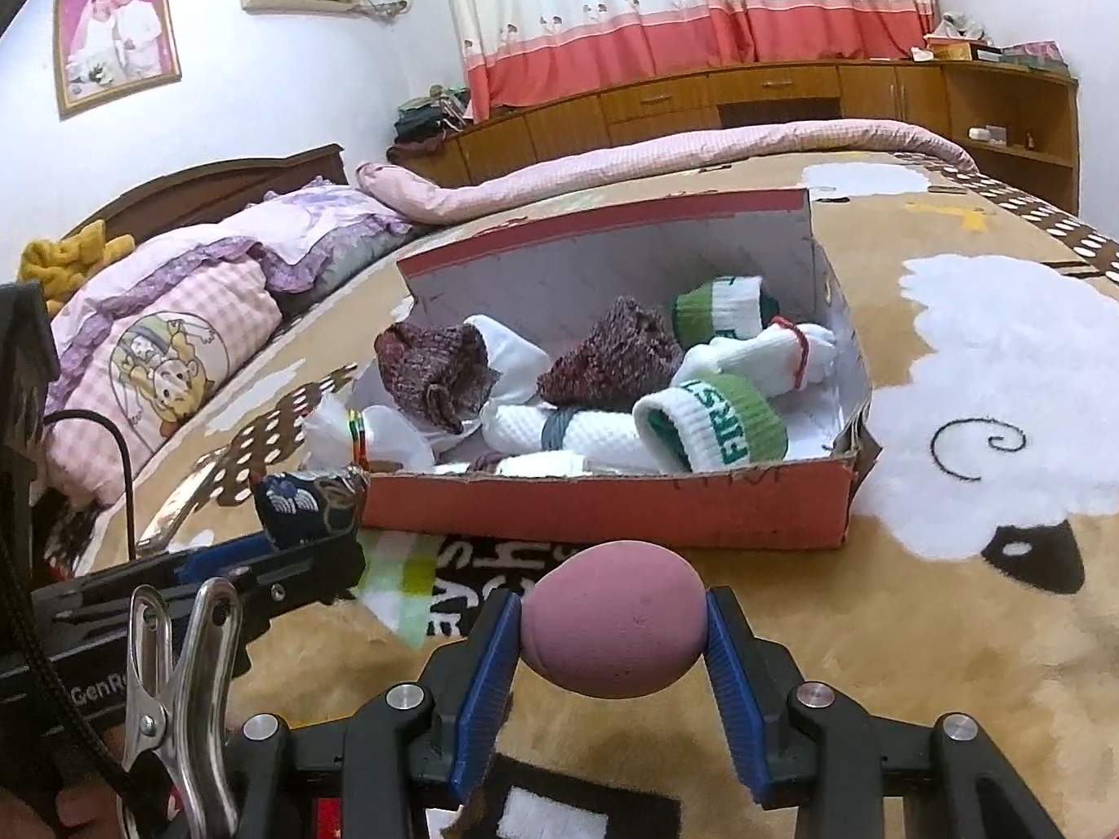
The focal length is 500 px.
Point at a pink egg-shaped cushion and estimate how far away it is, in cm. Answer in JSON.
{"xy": [615, 624], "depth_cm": 10.3}
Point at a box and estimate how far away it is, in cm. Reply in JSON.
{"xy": [547, 278], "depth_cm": 30.7}
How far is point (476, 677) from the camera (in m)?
0.08
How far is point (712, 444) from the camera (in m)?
0.19
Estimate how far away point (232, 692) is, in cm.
19.9
